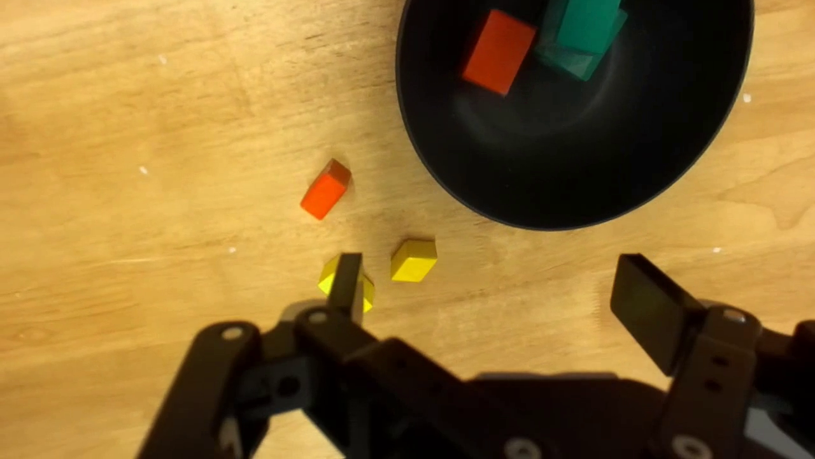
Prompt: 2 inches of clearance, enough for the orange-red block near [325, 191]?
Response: yes

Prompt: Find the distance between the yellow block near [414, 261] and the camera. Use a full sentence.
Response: The distance between the lens and the yellow block near [414, 261] is 12.1 inches.

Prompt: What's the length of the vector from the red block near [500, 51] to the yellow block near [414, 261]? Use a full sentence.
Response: Measured point to point, the red block near [500, 51] and the yellow block near [414, 261] are 5.4 inches apart.

